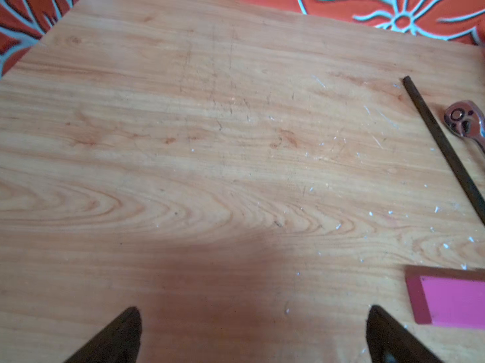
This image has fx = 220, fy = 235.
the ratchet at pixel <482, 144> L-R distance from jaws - 23.4 cm to the right
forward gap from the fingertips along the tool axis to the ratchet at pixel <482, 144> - 16.0 cm
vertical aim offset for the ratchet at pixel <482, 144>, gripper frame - 2.6 cm up
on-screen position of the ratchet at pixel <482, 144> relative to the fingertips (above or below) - above
